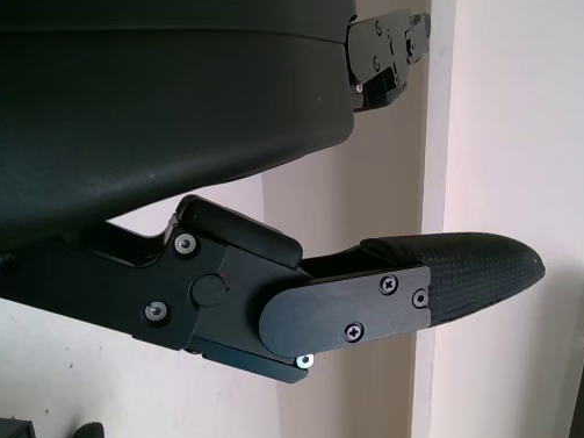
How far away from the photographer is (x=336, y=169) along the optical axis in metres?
0.518

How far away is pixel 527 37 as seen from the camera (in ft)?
1.559

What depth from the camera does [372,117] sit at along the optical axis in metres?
0.498

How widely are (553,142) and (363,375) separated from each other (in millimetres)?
363

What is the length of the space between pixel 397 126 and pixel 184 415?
353mm

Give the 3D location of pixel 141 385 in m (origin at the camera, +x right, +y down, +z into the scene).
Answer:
(-0.098, 0.108, 0.297)

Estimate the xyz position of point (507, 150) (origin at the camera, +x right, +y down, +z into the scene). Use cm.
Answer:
(24.6, -7.8, 50.9)

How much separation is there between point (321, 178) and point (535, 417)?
45.2 centimetres

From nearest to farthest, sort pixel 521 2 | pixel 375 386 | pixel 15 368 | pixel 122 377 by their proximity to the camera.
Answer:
pixel 15 368
pixel 122 377
pixel 521 2
pixel 375 386

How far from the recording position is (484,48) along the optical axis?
0.482 metres

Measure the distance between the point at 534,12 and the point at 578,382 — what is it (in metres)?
0.471

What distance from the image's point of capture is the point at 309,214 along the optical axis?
53.6 cm

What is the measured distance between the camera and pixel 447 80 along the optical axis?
0.451m

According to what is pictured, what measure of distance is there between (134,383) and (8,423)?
11.4 cm

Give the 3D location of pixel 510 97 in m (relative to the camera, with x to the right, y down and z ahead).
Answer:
(0.240, -0.134, 0.493)

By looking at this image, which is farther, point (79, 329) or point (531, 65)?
point (531, 65)

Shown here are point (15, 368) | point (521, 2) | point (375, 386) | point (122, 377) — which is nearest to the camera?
point (15, 368)

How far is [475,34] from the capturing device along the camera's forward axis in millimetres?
479

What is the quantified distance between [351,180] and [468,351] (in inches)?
11.09

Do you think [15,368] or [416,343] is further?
[416,343]

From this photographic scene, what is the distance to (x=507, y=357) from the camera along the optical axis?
58.3 cm

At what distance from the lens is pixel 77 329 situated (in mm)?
240

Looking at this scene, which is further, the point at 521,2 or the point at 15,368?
the point at 521,2
